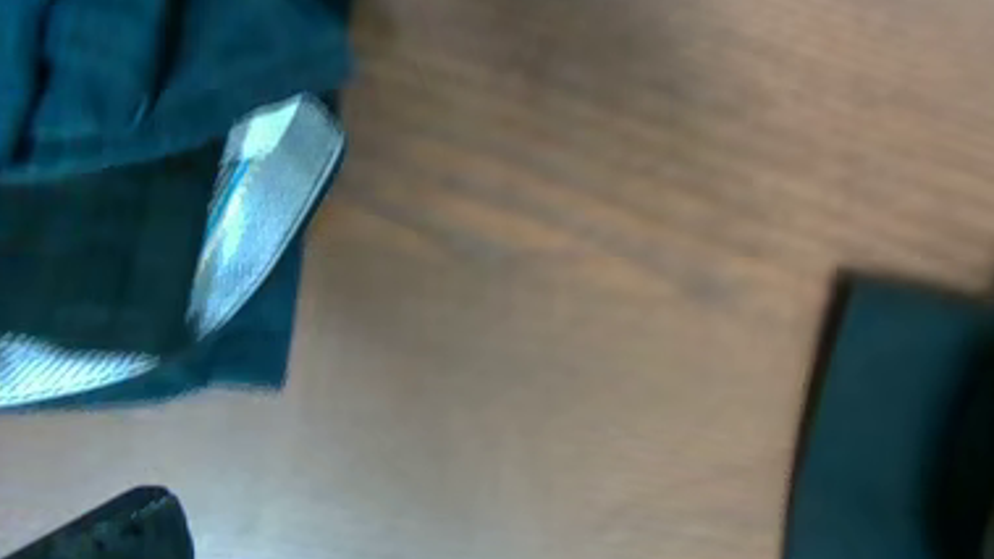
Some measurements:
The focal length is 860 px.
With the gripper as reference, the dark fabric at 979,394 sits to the right.
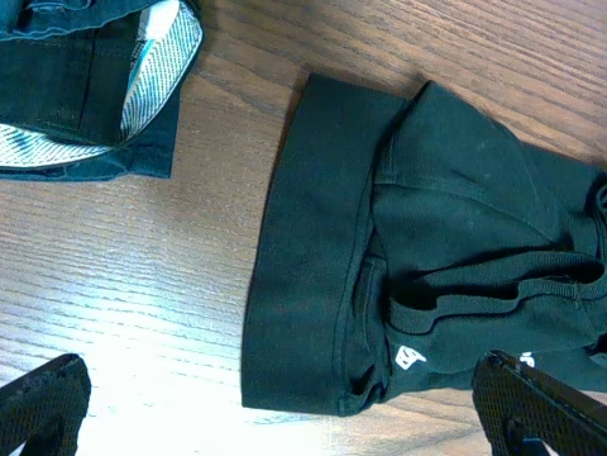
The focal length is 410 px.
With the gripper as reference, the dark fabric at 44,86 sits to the left.
